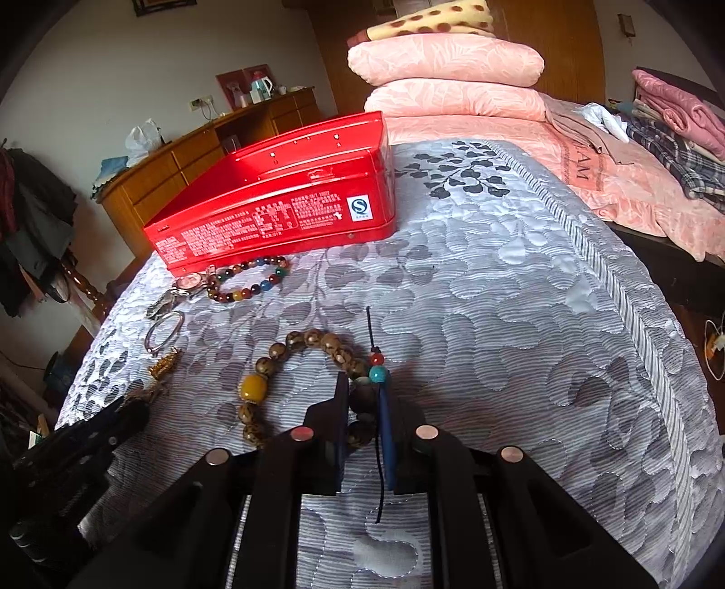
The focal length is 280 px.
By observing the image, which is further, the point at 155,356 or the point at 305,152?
the point at 305,152

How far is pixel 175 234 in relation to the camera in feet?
0.690

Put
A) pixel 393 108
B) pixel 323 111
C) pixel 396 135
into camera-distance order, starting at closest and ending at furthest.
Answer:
1. pixel 396 135
2. pixel 393 108
3. pixel 323 111

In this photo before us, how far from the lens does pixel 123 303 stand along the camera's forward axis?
0.258 meters

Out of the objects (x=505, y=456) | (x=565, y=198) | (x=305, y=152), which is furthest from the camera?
(x=305, y=152)

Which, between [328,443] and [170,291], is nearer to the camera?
[328,443]

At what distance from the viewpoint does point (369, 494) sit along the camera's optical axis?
94 mm

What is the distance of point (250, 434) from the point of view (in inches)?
4.57

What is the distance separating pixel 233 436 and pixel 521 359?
0.151m

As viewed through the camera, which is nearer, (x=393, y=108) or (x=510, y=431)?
(x=510, y=431)

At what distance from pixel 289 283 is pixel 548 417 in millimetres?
182

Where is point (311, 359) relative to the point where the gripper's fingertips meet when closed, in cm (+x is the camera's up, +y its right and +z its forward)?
(0.9, -2.9, 1.9)

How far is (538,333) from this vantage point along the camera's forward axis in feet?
0.410

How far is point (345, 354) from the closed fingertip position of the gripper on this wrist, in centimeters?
1.9

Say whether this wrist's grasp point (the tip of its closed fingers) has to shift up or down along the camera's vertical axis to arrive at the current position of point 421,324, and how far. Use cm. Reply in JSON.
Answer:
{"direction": "up", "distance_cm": 2.8}

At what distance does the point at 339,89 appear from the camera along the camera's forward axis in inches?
121.25

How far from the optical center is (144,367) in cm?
17.2

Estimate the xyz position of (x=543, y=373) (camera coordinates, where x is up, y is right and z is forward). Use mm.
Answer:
(-31, 86, 110)

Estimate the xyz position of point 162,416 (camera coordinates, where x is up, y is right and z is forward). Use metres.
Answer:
(-0.071, -0.131, 0.138)

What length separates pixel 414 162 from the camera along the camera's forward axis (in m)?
0.313

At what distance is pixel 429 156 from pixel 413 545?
386 mm

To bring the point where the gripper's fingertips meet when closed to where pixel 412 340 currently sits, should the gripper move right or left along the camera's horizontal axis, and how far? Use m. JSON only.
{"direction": "right", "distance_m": 0.025}

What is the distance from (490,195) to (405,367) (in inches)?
7.50

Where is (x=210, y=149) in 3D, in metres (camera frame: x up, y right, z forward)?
(1.035, -0.995, 1.396)

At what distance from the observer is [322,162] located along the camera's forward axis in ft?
1.211

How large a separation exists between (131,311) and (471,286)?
33.6cm
